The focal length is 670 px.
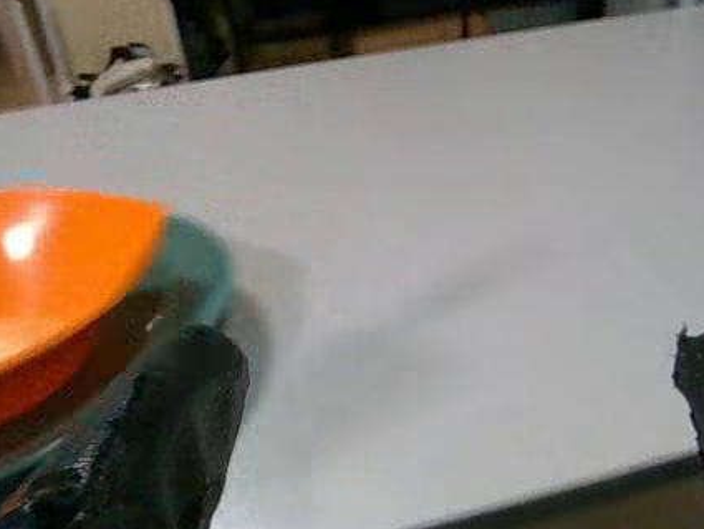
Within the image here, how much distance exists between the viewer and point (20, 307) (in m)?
0.355

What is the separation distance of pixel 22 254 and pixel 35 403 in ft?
0.353

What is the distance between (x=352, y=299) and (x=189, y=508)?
0.916 ft

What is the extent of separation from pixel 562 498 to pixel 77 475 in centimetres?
21.0

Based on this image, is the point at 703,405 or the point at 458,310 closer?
the point at 703,405

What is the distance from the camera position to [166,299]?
1.152ft

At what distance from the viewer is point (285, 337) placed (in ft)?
1.086

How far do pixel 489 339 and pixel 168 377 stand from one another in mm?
250

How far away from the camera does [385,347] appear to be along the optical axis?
0.317 metres

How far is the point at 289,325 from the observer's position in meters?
0.340

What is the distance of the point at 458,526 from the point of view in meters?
0.232

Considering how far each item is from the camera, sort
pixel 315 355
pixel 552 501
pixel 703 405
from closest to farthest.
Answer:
pixel 703 405 < pixel 552 501 < pixel 315 355

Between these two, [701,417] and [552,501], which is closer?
[701,417]

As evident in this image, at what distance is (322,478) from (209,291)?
0.128m

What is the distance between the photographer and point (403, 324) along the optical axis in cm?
33.1

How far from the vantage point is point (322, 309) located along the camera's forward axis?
349 mm

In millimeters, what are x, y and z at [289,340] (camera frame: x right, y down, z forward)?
(-30, 37, 330)

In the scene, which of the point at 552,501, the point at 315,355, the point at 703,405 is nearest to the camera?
the point at 703,405

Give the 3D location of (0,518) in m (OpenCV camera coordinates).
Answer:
(-0.032, 0.023, 0.063)

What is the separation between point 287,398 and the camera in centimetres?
29.5

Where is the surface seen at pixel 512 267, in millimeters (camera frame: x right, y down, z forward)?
(88, 2, 362)

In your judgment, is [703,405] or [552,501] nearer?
[703,405]
